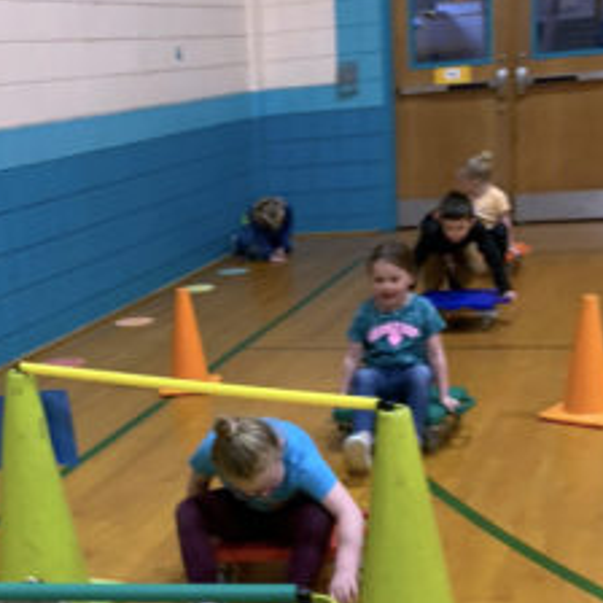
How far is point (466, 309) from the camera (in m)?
5.62
